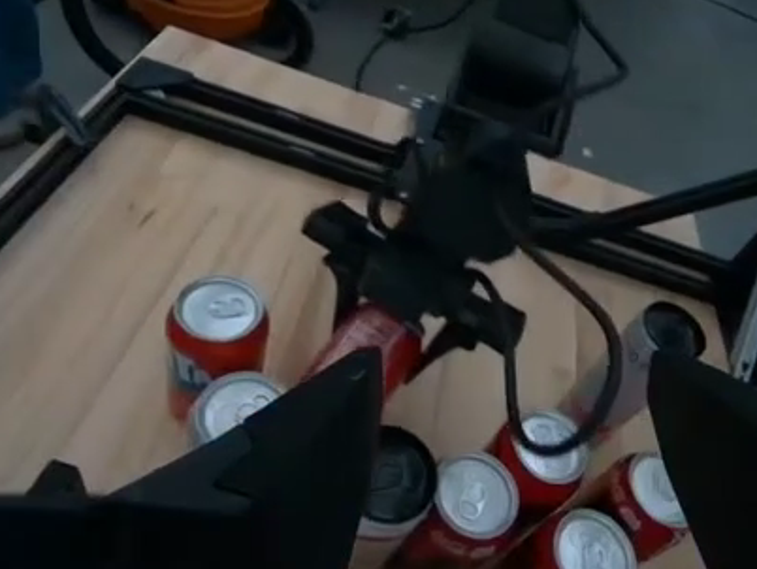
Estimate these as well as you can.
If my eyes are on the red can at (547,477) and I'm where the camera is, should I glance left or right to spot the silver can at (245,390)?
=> Left.
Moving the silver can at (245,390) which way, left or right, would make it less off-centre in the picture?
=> Right.
